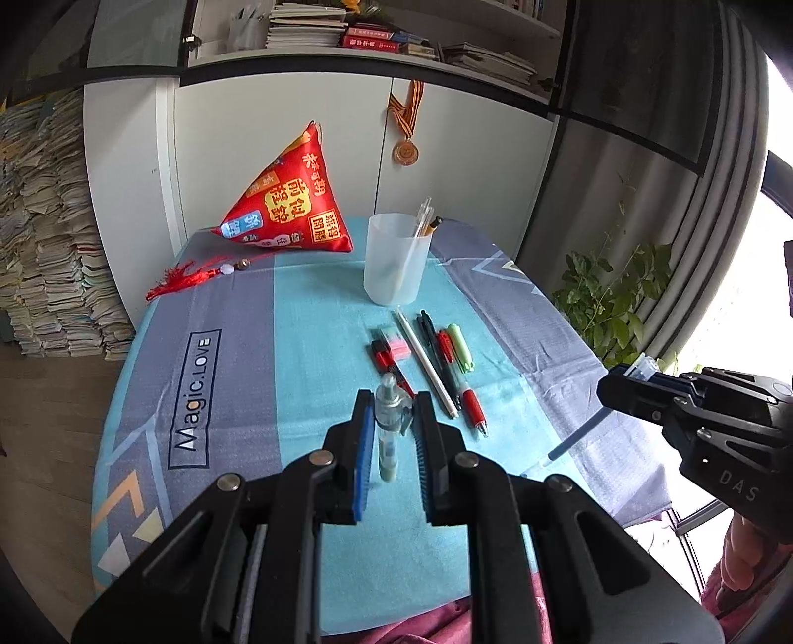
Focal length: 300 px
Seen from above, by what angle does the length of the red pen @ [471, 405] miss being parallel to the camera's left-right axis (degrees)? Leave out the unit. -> 78
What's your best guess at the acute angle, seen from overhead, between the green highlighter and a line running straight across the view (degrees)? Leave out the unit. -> 80
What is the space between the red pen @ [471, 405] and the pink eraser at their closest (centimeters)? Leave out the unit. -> 3.6
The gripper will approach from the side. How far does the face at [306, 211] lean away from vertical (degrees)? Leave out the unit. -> 15
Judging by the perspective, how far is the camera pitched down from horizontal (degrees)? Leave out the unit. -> 40
